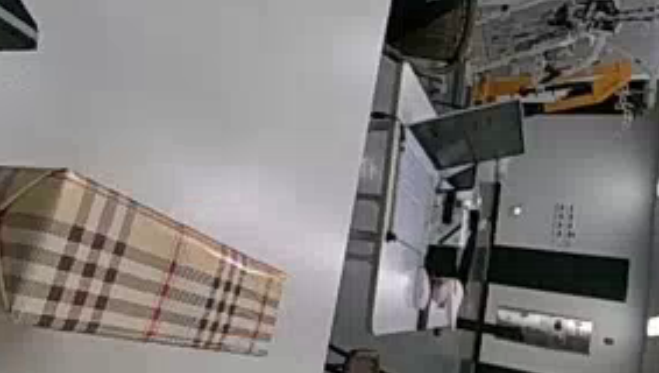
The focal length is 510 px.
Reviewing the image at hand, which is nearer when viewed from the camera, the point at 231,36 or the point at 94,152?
the point at 94,152

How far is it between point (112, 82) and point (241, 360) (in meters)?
0.22

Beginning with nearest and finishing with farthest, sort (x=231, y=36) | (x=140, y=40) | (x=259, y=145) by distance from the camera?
(x=140, y=40) → (x=231, y=36) → (x=259, y=145)

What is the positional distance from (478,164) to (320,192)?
1035 mm

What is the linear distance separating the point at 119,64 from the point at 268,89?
5.84 inches

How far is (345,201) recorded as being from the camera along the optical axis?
1.748ft

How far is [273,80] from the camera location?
37.2 cm

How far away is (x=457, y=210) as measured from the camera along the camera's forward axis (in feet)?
4.56

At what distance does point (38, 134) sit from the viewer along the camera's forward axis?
0.627ft

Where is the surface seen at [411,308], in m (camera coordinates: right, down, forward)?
(0.210, 0.322, 1.340)

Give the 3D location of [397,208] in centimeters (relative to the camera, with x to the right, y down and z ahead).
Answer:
(14.2, 4.9, 111.8)

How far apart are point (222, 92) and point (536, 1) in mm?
5089

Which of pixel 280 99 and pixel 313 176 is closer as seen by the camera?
pixel 280 99

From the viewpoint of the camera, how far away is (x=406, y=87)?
3.801ft

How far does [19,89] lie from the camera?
182 millimetres

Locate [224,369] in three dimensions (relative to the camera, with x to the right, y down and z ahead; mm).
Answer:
(-73, 127, 338)

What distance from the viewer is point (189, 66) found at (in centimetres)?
27.8

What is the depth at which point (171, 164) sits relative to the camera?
271 mm

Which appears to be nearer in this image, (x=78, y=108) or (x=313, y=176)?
(x=78, y=108)

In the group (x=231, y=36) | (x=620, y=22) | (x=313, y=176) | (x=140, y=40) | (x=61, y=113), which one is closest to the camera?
(x=61, y=113)

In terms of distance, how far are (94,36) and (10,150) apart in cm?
6.5

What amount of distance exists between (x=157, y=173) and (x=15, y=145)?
8.5 centimetres

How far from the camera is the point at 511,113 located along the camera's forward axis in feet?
3.63
